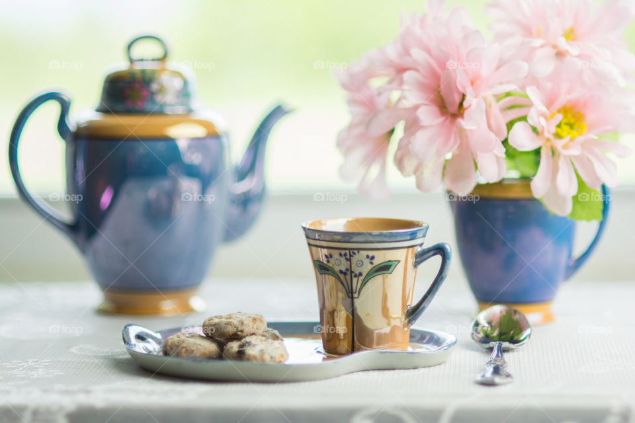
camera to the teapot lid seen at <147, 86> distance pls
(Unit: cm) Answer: Around 78.7 centimetres.
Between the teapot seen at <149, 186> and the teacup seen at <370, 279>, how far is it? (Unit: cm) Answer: Around 22.4 centimetres.
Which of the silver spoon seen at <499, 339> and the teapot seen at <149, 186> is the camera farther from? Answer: The teapot.
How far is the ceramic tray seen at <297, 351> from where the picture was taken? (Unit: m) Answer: Around 0.630 metres.
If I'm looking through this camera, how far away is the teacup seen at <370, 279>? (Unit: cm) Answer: Around 61.4 centimetres.
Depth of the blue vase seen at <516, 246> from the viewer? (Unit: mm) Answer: Around 730 millimetres.
